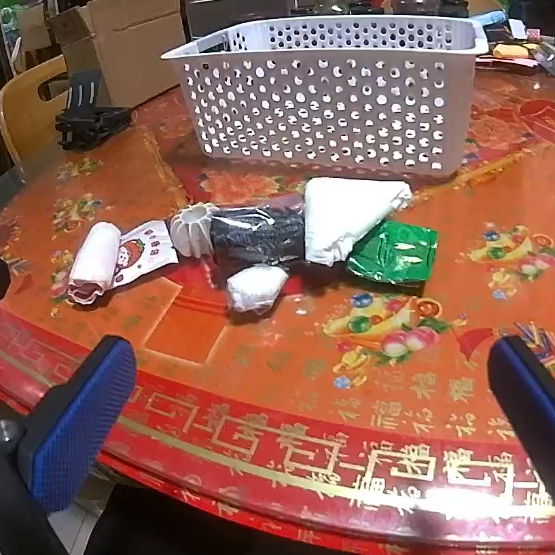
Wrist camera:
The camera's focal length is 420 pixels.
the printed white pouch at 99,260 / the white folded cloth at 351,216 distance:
18.4cm
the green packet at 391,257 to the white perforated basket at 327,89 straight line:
15.1cm
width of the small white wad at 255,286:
3.4cm
